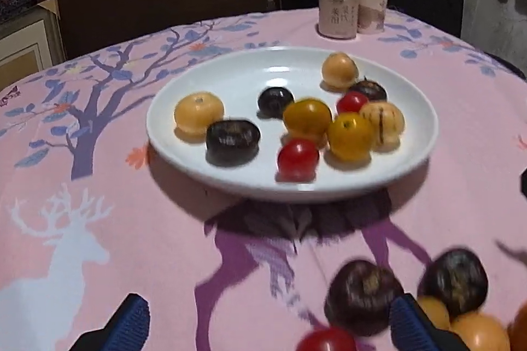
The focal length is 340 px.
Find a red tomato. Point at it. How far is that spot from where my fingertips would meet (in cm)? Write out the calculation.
Where the fingertips would meet: at (268, 297), depth ≈ 13.1 cm
Red tomato: at (299, 156), depth ≈ 22.8 cm
Ahead = object depth − fingertip depth = 22.8 − 13.1 = 9.7 cm
Right of the fingertips ≈ 2.1 cm
Down from the fingertips ≈ -7.1 cm
Total distance = √(ahead² + right² + down²) = √(9.7² + 2.1² + (-7.1)²) = 12.2 cm
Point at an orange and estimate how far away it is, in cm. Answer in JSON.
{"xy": [481, 331], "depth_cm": 13.4}
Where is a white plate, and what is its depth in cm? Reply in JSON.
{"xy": [235, 77], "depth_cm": 35.7}
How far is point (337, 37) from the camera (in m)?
0.494
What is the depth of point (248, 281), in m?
0.199
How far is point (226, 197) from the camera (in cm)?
24.7
